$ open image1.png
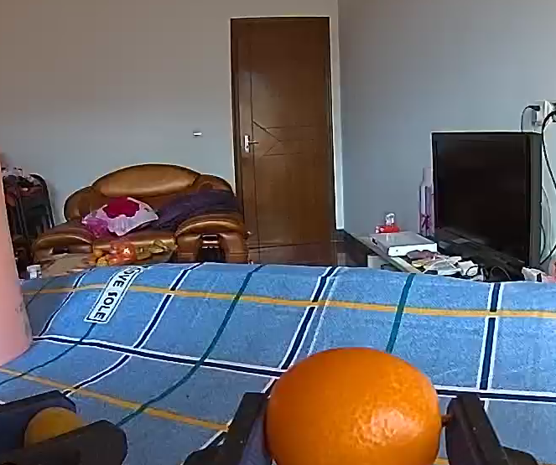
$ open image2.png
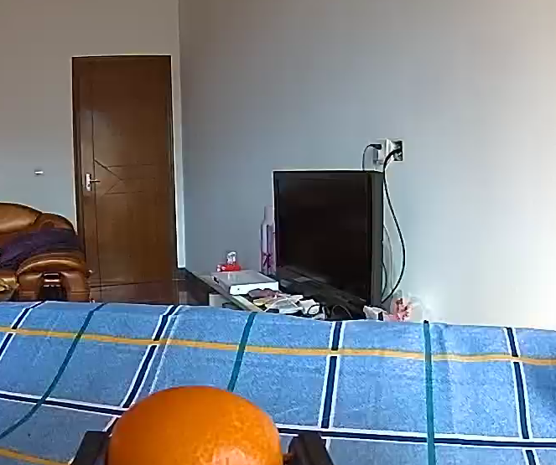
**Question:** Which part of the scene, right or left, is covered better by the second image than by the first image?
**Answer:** right

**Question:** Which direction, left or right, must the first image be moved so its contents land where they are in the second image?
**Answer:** left

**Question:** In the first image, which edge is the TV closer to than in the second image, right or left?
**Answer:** right

